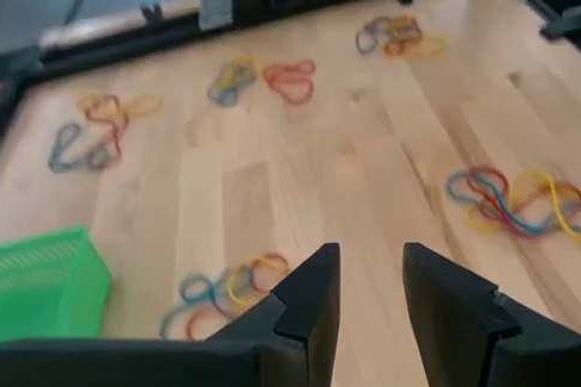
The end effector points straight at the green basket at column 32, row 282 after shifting 0.289m left and 0.134m down.
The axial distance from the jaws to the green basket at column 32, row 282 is 0.202m.
